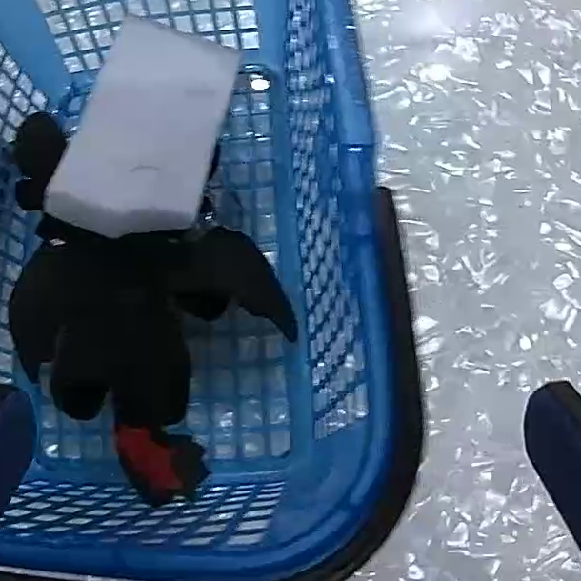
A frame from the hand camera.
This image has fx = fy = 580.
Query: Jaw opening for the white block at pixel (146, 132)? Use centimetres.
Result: I'd estimate 5.1 cm.
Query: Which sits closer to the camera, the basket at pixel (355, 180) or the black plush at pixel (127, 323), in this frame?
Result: Closer: the basket
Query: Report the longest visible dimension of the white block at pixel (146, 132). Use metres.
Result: close to 0.084 m
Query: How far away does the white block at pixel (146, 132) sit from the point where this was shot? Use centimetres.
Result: Roughly 20.6 cm.
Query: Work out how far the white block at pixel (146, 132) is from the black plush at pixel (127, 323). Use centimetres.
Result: Around 7.2 cm, point to point.
